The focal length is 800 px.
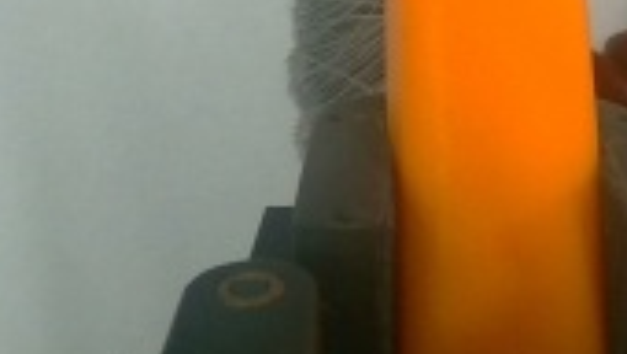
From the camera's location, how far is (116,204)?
0.522ft

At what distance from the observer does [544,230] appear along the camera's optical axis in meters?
0.079

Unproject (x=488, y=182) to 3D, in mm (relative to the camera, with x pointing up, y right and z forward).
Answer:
(-1, 18, 80)

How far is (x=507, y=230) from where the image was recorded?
0.259ft

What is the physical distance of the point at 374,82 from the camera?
14.1cm

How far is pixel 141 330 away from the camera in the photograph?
0.154 m

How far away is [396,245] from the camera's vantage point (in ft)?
0.270

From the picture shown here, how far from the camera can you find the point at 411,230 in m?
0.081

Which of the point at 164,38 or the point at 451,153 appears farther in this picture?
the point at 164,38

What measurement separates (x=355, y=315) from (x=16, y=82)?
0.115m

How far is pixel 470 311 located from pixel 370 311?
10 millimetres

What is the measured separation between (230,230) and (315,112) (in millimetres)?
27

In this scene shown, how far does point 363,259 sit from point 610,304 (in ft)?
0.085

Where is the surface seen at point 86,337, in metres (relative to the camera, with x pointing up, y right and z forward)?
(-0.030, -0.042, 0.156)

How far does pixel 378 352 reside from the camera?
0.250ft

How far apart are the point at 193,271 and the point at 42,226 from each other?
0.031 m

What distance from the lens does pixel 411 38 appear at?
8.3cm

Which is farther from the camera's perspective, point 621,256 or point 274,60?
point 274,60

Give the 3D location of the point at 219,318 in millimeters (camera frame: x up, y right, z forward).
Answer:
(-12, -8, 70)
